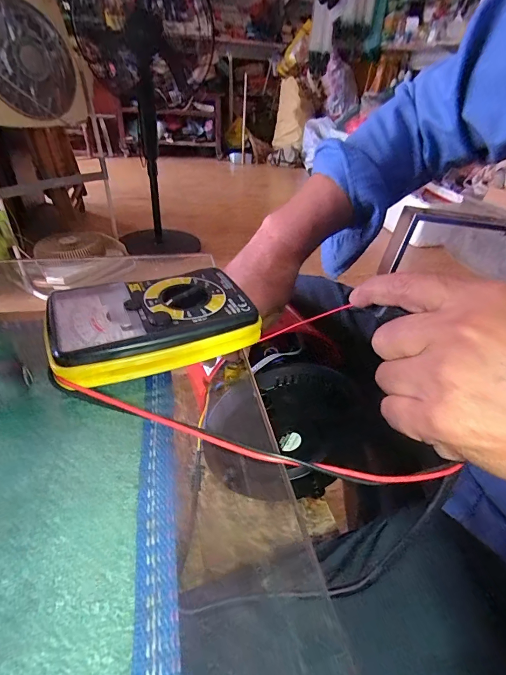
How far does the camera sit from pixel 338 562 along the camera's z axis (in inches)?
13.62

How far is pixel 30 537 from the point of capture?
13.8 centimetres

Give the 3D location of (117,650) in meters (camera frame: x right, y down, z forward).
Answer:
(-0.043, 0.099, 0.116)

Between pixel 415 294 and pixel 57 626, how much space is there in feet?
0.712

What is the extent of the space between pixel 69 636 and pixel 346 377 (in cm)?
34.2

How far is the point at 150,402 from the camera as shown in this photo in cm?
20.0

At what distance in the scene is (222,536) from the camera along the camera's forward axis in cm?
43.2

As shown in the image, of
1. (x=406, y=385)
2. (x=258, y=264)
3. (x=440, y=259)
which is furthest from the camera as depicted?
(x=440, y=259)

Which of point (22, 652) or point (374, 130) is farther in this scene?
point (374, 130)

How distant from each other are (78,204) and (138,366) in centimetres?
244.3

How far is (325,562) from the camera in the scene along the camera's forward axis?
0.350 meters

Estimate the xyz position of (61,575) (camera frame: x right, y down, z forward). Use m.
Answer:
(-0.068, 0.084, 0.129)

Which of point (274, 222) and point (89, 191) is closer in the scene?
point (274, 222)

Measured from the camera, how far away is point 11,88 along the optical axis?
3.883 ft

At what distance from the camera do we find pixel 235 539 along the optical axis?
0.430m

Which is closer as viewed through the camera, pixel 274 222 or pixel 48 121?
pixel 274 222

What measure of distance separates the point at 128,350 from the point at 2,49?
155.6 cm

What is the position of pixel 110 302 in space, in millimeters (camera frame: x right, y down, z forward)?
(-85, -21, 217)

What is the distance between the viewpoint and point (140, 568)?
0.136 m

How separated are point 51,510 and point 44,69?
5.307ft

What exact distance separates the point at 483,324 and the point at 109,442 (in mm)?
187

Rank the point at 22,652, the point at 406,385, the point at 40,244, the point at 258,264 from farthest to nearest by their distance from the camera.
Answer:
the point at 40,244 → the point at 258,264 → the point at 406,385 → the point at 22,652

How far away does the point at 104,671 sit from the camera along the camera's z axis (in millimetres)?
112
